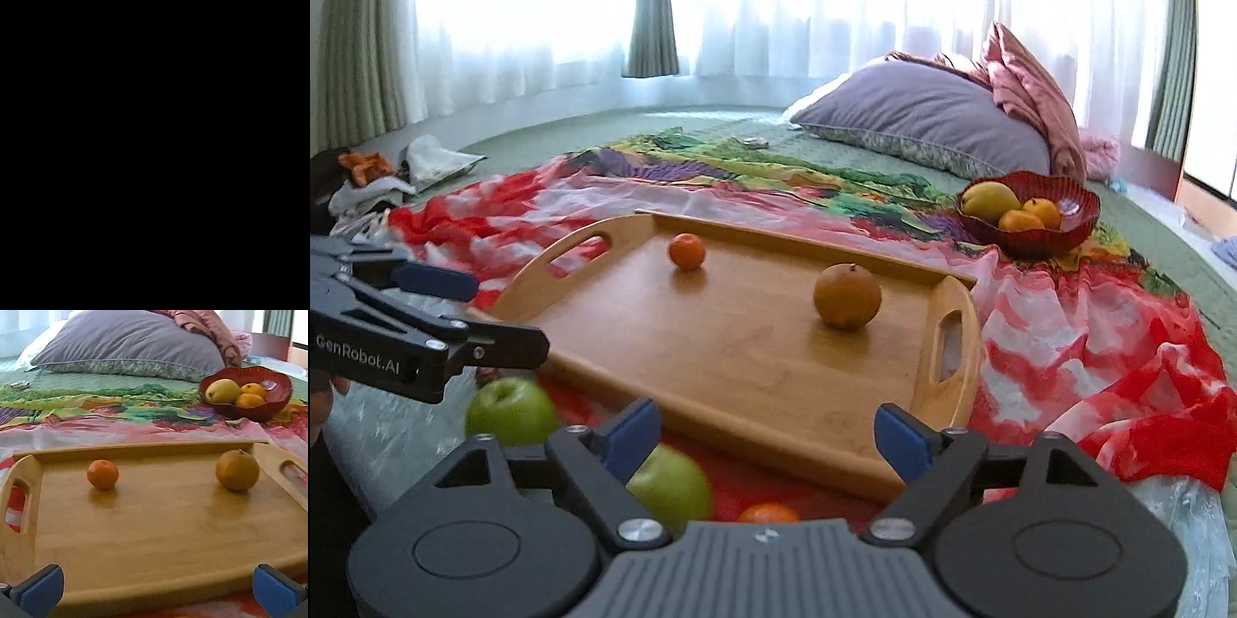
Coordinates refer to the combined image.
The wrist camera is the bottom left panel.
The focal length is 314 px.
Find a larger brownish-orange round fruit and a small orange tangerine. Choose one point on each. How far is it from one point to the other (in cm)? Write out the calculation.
Larger brownish-orange round fruit: pixel (236, 470), depth ≈ 34.2 cm
Small orange tangerine: pixel (102, 473), depth ≈ 33.3 cm
Offset across the image ≈ 14.7 cm
Depth offset = 34.2 - 33.3 = 0.9 cm
Distance = sqrt(offset across the image^2 + depth offset^2) = sqrt(14.7^2 + 0.9^2) = 14.7 cm
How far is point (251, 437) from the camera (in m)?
0.510
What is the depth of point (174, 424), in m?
0.553
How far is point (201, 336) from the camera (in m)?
0.979
